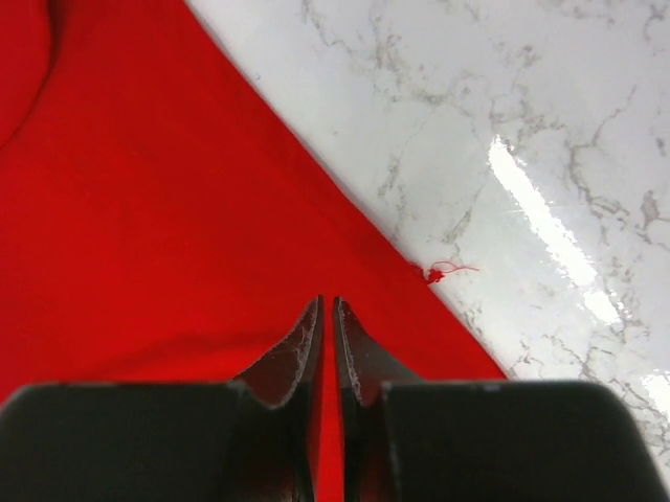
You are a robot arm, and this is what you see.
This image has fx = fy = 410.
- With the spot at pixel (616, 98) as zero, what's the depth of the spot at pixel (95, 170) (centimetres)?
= 6.0
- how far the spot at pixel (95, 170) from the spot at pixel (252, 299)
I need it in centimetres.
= 9.9
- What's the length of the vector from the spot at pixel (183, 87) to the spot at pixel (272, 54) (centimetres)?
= 4.2
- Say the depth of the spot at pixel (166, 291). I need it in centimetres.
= 20.8
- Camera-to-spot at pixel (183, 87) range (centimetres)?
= 17.4
